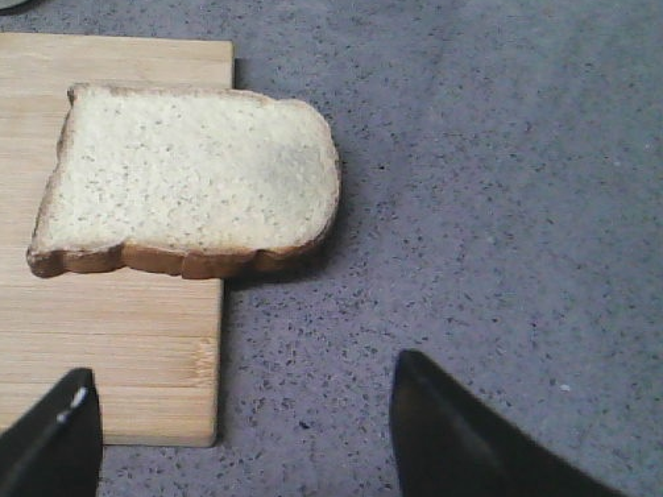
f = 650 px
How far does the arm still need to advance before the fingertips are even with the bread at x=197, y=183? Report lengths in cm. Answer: 19.8
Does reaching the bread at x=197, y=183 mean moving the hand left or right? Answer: left
